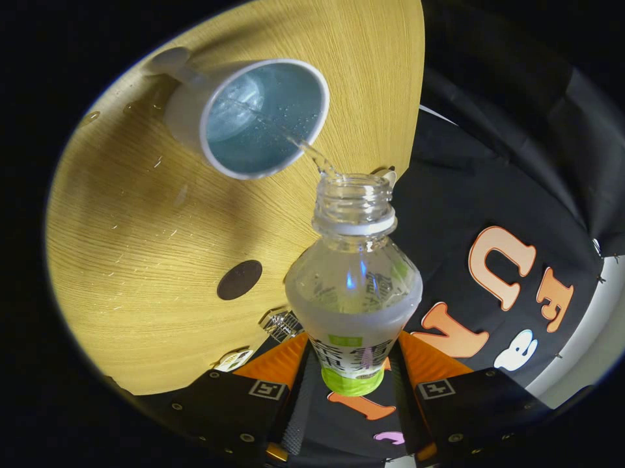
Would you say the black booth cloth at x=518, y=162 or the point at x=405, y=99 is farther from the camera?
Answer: black booth cloth at x=518, y=162
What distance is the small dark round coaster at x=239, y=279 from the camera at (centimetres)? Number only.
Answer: 41.7
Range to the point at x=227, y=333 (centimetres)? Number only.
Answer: 51.3
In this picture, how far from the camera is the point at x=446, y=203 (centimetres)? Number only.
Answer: 71.2
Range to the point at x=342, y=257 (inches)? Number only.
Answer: 3.2
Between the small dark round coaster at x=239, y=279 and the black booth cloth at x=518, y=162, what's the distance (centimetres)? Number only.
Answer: 123.9
